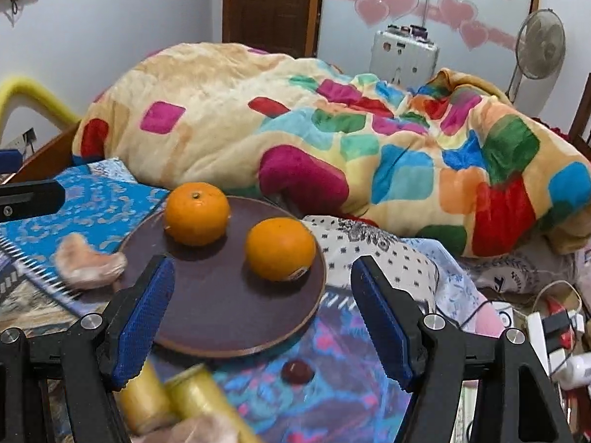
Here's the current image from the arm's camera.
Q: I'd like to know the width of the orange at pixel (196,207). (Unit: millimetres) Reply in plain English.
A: Close to 64 mm.
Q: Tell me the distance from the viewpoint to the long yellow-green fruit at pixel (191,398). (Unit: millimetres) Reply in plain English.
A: Somewhere near 158 mm.
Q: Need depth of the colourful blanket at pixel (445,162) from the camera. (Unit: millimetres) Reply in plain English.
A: Close to 531 mm.
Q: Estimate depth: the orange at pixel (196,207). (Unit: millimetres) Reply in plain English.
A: About 282 mm from the camera.
